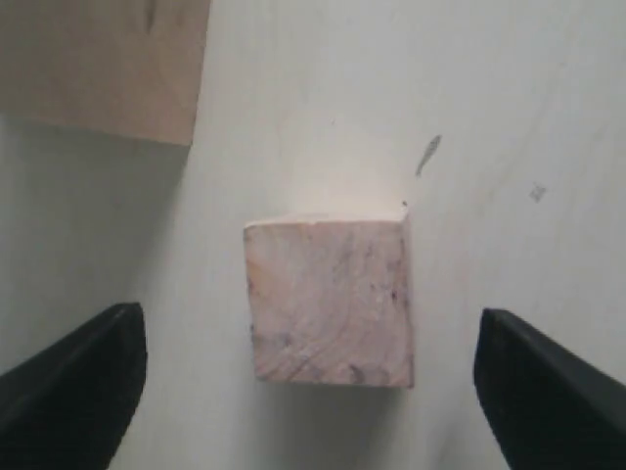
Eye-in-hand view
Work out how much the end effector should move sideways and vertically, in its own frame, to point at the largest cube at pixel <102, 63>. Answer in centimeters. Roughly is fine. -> left by 5 cm, then up by 6 cm
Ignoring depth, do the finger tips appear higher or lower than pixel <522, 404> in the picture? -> higher
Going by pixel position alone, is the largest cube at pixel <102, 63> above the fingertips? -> yes
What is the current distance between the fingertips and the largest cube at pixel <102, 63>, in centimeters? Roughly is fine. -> 8 cm
